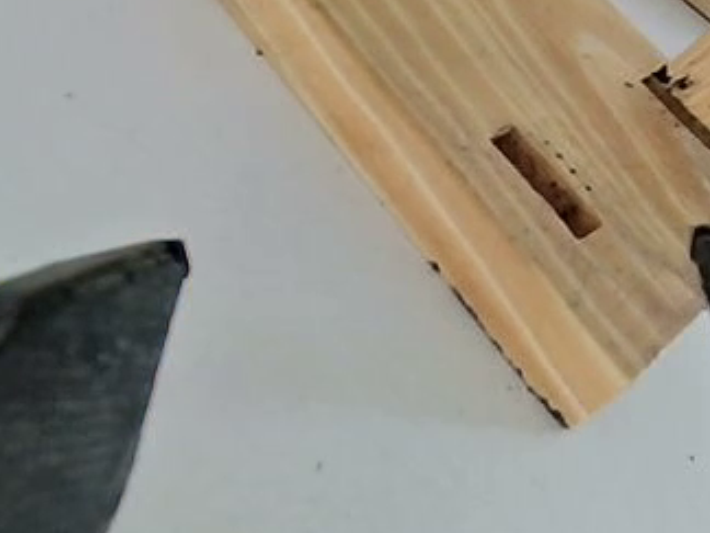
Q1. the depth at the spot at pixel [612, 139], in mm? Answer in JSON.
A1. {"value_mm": 197}

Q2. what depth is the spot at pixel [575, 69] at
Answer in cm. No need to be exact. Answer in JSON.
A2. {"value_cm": 21}

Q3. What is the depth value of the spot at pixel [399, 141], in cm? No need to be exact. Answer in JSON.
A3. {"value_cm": 16}

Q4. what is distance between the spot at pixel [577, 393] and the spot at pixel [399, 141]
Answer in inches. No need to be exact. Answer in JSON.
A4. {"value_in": 3}

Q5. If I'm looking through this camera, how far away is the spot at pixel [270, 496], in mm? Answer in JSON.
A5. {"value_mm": 122}

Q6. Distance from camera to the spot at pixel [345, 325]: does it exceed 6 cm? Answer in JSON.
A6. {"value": true}

